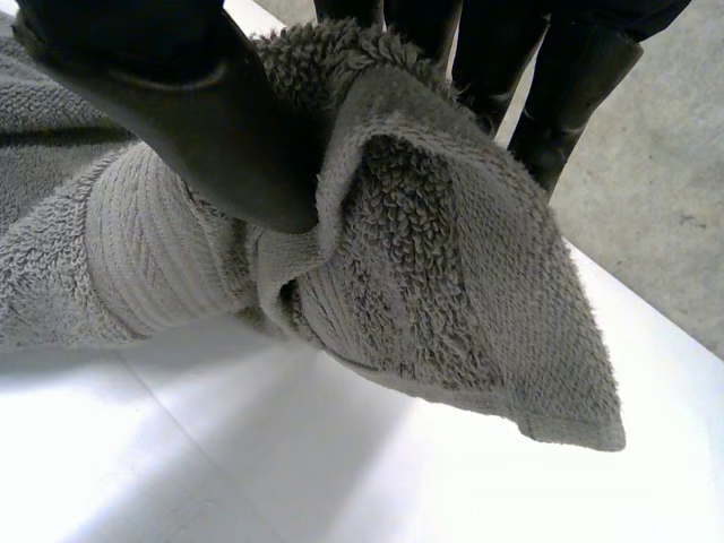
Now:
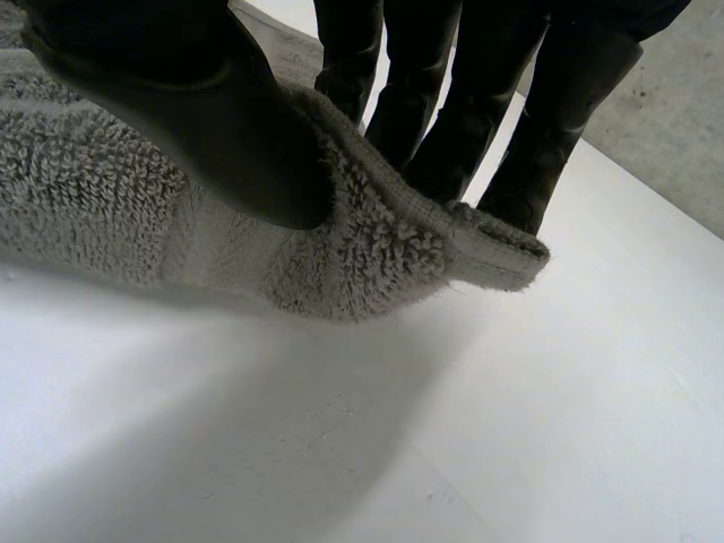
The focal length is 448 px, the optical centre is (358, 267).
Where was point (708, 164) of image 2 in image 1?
[591, 204]
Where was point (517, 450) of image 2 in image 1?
[370, 516]
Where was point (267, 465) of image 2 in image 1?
out of view
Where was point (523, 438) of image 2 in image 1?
[377, 503]
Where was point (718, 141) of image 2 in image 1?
[597, 184]
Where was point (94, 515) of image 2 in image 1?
out of view
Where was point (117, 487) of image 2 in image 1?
out of view
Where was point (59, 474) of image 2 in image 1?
out of view
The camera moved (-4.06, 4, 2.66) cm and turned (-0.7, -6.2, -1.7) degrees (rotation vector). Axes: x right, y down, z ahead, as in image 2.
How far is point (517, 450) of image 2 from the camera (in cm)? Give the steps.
In image 1: (370, 516)
Lens distortion: small
Corrected for the turn = (370, 516) rotated by (0.7, 6.2, 1.7) degrees = (411, 512)
Disparity in x = 411 − 517 = -106 px
Pixels from centre = 411 − 358 = 53 px
Depth = (focal length × move right − pixels from centre × move ahead) / disparity = (448 × (-4.06) − 53 × 2.66) / (-106) = (-1818.88 − 140.98) / (-106) = -1959.86 / (-106) = 18.5 cm
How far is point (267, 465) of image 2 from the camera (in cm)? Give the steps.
In image 1: out of view, so can't triangulate
Depth by eye ≈ 14.1 cm
